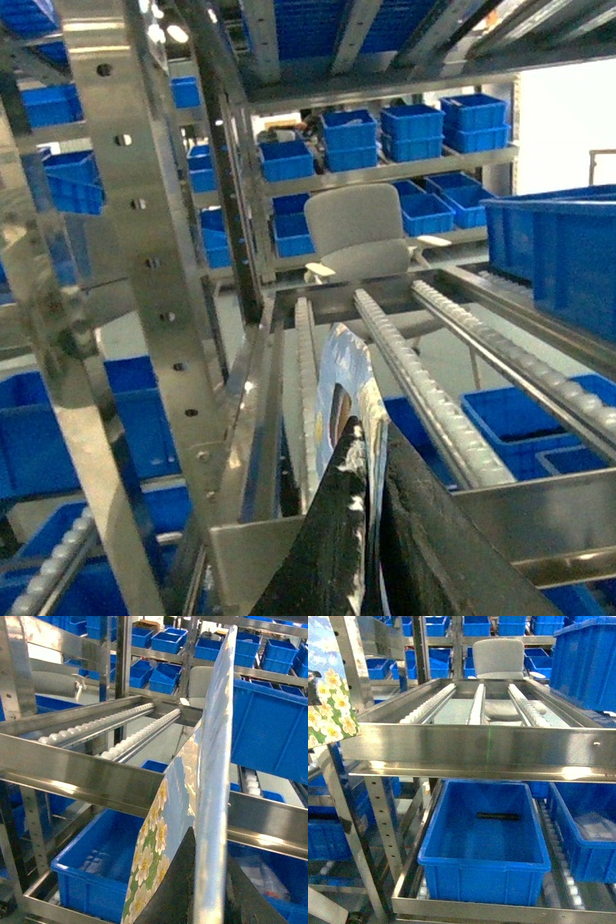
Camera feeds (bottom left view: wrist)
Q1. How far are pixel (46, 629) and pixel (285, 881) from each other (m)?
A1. 1.199 m

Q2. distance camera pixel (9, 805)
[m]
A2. 0.776 m

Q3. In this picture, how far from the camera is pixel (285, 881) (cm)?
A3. 97.1 cm

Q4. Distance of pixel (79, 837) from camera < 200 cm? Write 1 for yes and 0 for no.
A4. 1

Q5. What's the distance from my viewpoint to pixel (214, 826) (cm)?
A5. 7.6 cm

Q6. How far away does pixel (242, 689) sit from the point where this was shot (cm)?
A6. 51.3 cm

